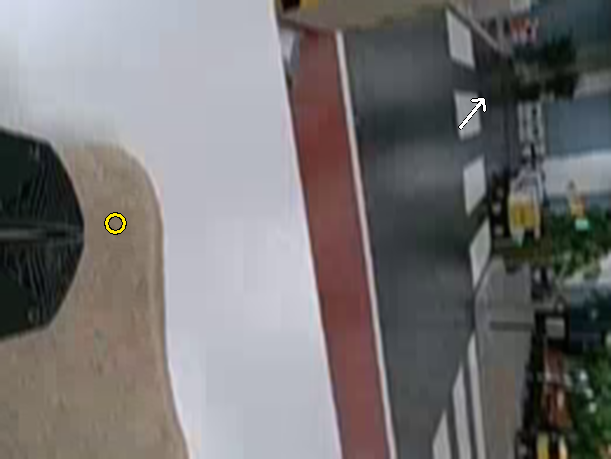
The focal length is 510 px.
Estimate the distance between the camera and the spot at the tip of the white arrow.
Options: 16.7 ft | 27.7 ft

27.7 ft

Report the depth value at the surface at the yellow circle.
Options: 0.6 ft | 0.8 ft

0.8 ft

